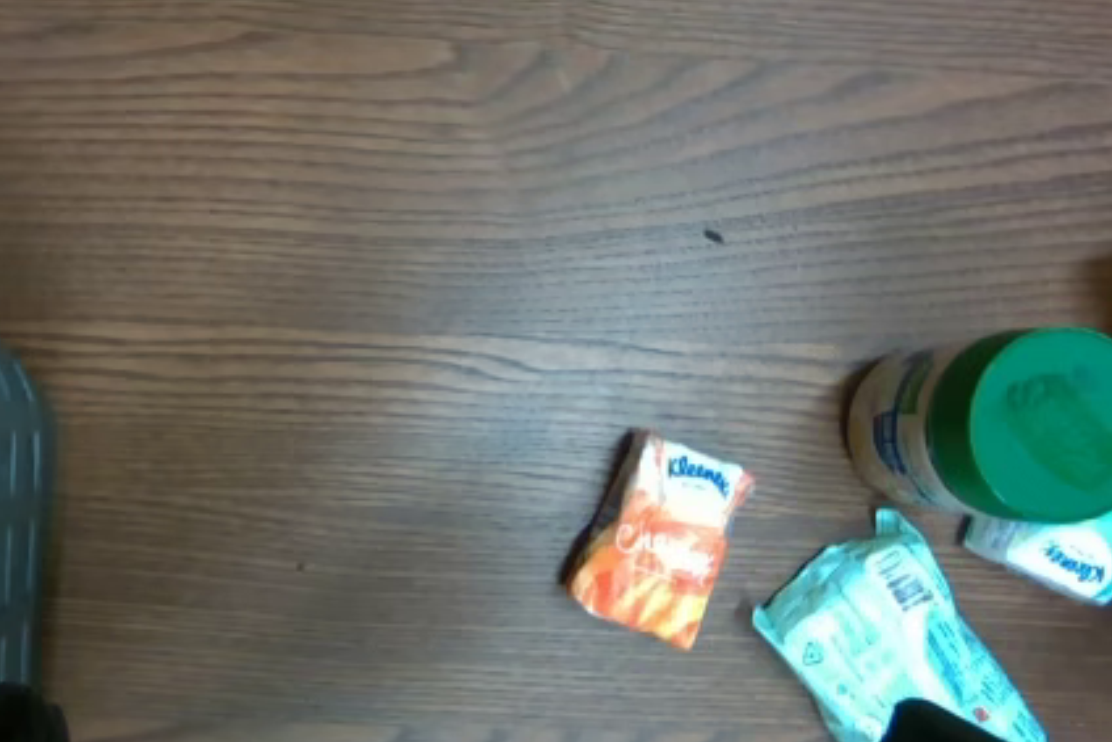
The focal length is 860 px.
Prompt: Does the orange tissue pack come in narrower than 7.6 cm? True or false?
Response: True

Prompt: In image coordinates, is the orange tissue pack located right or left of the green-lidded jar?
Response: Left

Prompt: Which way, up or down in the image, would the orange tissue pack have to slide to end up at the green-lidded jar?
Response: Up

